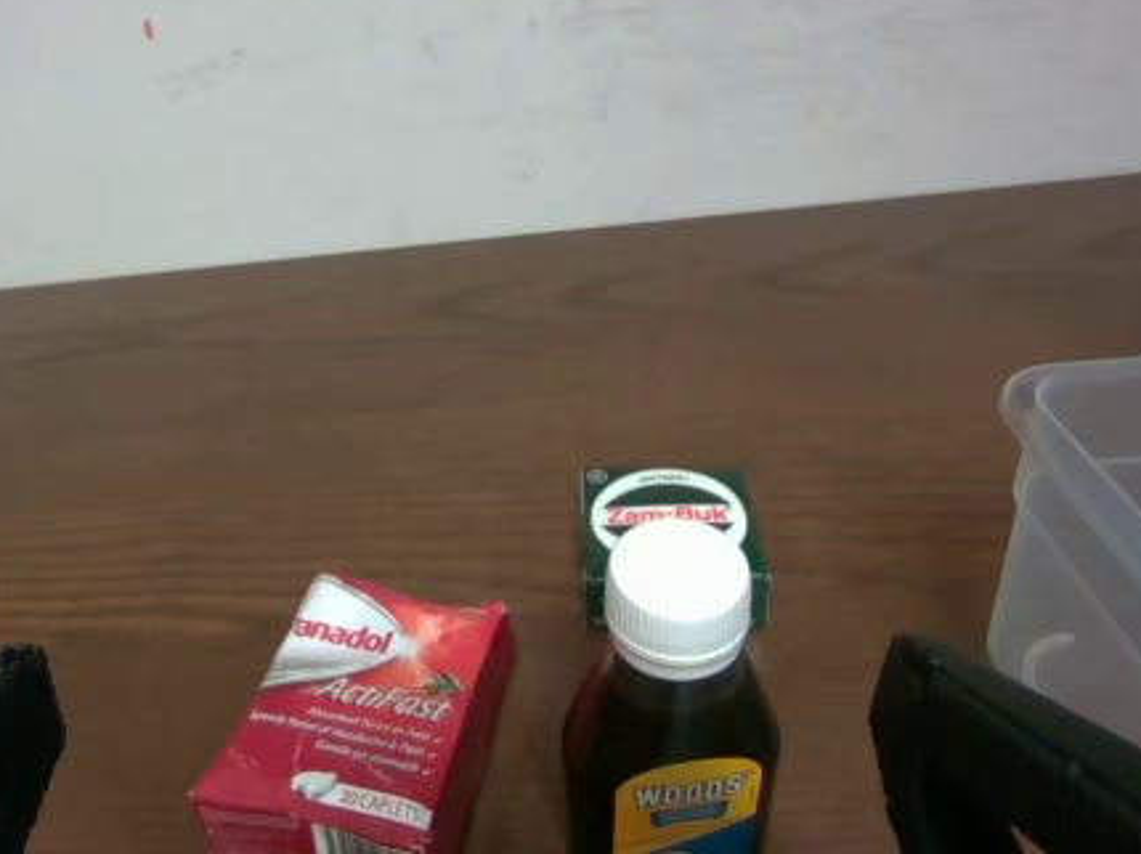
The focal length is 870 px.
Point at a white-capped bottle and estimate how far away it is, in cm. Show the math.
Pixel: (677, 693)
Endpoints: (585, 686), (760, 686)
Span in the image = 760 - 585 = 175 px
True span: about 3.9 cm
Depth = focal length * true span / span in the image = 870 * 3.9 / 175 = 19.4 cm
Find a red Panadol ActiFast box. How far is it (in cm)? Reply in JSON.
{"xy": [359, 712], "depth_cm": 25.0}
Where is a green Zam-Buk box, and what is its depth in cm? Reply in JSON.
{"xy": [667, 491], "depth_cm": 32.8}
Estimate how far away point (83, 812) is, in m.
0.274
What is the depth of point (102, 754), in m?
0.292
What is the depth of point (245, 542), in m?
0.374
